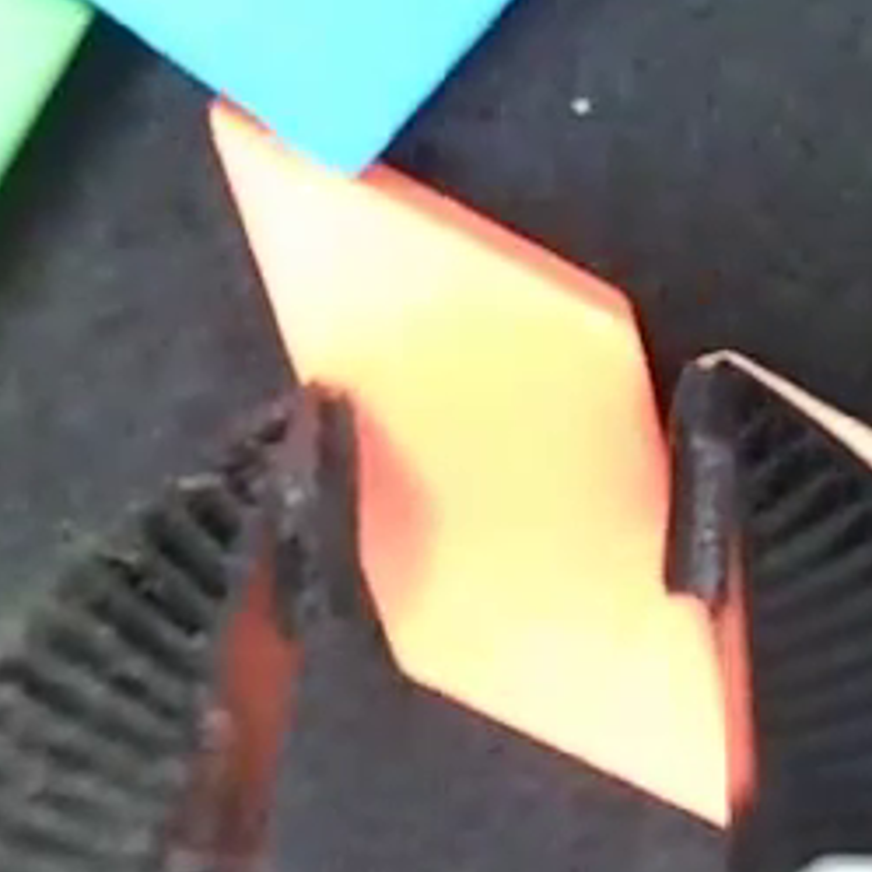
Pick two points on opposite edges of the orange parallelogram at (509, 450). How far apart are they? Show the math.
Actual size: about 2.4 cm
Endpoints: (358, 503), (656, 400)
Size in pixels = sqrt((656 - 358)^2 + (503 - 400)^2) = 315 px
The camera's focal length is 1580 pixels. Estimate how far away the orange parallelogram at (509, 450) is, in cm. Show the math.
Distance from the camera = focal length * actual size / size in pixels = 1580 * 2.4 / 315 = 12.0 cm
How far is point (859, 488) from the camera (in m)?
0.112
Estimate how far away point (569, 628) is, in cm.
12.6
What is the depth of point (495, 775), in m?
0.136
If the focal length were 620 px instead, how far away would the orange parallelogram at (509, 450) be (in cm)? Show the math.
Distance from the camera = focal length * actual size / size in pixels = 620 * 2.4 / 315 = 4.7 cm
